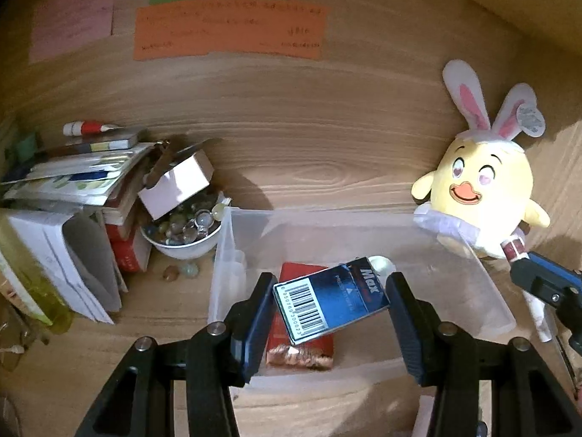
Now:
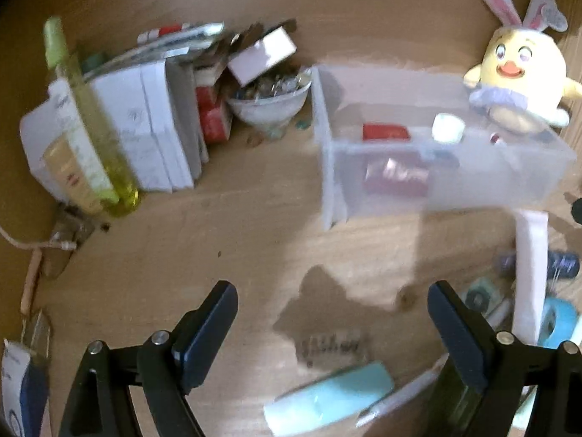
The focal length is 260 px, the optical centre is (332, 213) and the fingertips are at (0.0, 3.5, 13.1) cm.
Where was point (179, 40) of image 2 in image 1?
[85, 173]
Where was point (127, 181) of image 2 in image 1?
[58, 303]
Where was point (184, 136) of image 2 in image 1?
[96, 284]
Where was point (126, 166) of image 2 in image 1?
[55, 290]
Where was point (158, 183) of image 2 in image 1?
[84, 312]
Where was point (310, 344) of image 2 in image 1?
out of view
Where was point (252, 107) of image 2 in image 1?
[164, 247]
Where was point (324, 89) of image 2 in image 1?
[227, 243]
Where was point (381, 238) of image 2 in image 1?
[279, 416]
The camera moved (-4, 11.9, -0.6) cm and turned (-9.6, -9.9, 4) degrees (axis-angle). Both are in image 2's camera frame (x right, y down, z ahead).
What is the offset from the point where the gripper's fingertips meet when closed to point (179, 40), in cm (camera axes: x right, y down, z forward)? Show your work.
In image 1: (85, 173)
Lens distortion: too large to triangulate
Estimated depth ≈ 17.3 cm
Right of the camera ≈ -14.4 cm
Down from the camera ≈ -16.3 cm
From the fingertips = (right, down, depth) - fingertips = (-14.4, -16.3, 17.3) - (0.0, 3.5, 13.1) = (-14.4, -19.8, 4.2) cm
If I closed now, would that point be between the fingertips? no
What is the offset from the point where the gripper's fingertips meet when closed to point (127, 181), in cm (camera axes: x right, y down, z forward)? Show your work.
In image 1: (58, 303)
Lens distortion: too large to triangulate
Estimated depth ≈ 21.0 cm
Right of the camera ≈ -21.6 cm
Down from the camera ≈ -3.3 cm
From the fingertips = (right, down, depth) - fingertips = (-21.6, -3.3, 21.0) - (0.0, 3.5, 13.1) = (-21.6, -6.8, 7.9) cm
If I closed now, would that point be between the fingertips? no
